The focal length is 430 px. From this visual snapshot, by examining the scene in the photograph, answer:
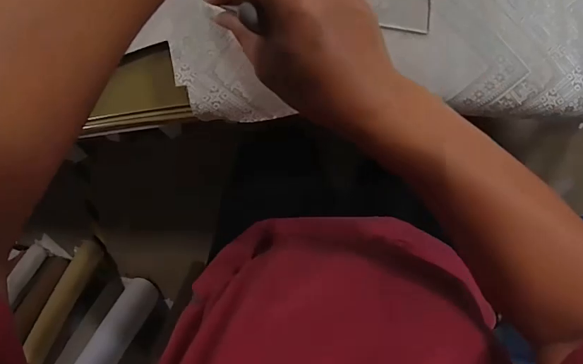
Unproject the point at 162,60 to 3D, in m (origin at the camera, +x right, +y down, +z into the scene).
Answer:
(-0.106, -0.103, 0.340)

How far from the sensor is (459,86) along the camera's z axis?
310mm

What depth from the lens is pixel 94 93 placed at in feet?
0.531

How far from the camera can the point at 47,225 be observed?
153.2 centimetres

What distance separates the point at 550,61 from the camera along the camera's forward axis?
0.291 m

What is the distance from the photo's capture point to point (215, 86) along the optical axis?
1.115 ft

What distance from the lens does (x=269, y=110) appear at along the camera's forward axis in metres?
0.346

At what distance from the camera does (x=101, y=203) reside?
4.683ft

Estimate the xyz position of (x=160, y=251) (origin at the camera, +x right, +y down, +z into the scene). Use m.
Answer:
(-0.483, 0.248, 1.525)

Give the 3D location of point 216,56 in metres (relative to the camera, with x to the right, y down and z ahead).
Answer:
(-0.058, -0.102, 0.333)

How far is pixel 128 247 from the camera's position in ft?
4.945

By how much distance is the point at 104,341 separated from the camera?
1.311 m
